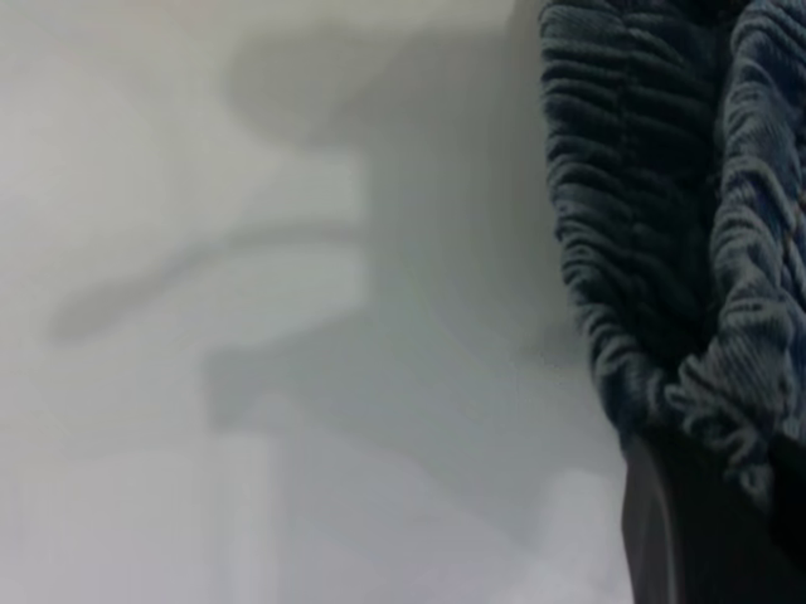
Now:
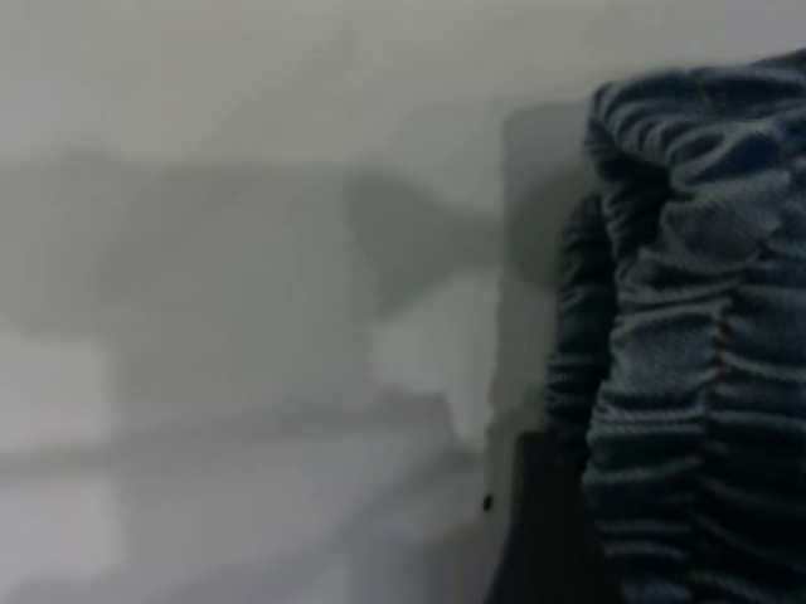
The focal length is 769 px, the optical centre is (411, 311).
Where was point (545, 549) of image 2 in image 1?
on the gripper
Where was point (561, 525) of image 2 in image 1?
on the gripper
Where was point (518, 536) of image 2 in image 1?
on the gripper
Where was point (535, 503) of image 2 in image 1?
on the gripper
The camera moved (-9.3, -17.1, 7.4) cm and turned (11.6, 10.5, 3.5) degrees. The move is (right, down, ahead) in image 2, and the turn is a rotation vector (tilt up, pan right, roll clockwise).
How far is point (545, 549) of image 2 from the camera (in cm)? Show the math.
Match in image 1: it moves with the camera, so can't triangulate
Depth ~ 9.1 cm
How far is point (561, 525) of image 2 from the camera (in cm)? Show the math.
Match in image 1: it moves with the camera, so can't triangulate
Depth ~ 9.6 cm
